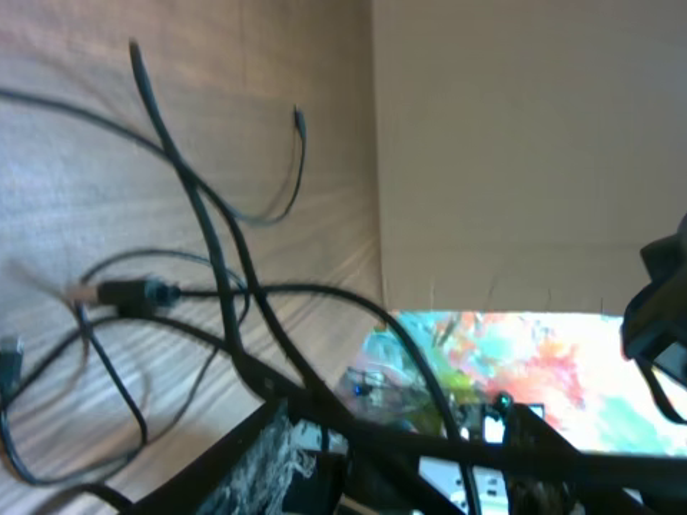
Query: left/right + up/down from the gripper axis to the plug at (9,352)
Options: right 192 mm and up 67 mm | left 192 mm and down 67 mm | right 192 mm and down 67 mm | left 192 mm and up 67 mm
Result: left 192 mm and down 67 mm
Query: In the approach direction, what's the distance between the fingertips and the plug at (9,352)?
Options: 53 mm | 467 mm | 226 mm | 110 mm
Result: 110 mm
